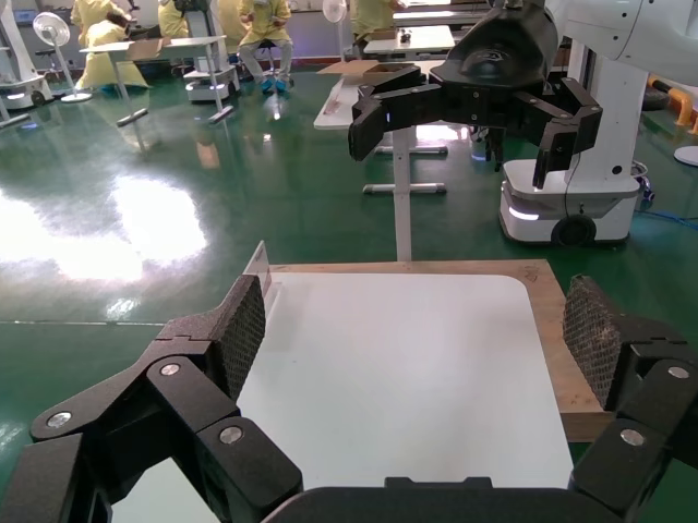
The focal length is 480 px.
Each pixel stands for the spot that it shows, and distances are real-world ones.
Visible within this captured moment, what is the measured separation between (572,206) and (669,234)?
73.3 centimetres

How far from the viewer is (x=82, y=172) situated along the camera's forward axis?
12.690ft

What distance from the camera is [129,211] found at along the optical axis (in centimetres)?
327.7

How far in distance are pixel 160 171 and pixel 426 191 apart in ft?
6.83

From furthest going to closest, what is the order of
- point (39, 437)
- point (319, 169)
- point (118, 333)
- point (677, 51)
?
point (319, 169) > point (118, 333) > point (677, 51) > point (39, 437)

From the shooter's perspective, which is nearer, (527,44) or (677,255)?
(527,44)

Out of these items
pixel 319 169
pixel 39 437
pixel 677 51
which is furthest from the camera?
pixel 319 169

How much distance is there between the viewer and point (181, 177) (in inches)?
146.50

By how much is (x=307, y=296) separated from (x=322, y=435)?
331 millimetres

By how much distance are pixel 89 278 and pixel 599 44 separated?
2.71 metres

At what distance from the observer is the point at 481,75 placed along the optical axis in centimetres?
32.6

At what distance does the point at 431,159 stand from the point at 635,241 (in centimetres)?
170.9

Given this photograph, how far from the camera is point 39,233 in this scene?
3.08 meters

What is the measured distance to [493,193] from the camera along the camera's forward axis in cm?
320.1

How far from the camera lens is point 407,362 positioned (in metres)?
0.79

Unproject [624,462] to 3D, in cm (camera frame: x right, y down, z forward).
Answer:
(4.6, 3.4, 7.5)

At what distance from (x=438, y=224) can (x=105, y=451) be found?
2.83m

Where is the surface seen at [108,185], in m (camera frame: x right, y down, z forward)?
(-1.765, -0.559, 3.642)

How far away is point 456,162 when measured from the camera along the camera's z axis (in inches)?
144.37

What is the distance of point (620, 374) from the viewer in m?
0.12

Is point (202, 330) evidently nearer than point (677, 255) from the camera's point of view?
Yes

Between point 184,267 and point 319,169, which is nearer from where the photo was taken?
point 184,267

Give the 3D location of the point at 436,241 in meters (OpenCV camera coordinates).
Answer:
(0.507, -0.115, 2.694)
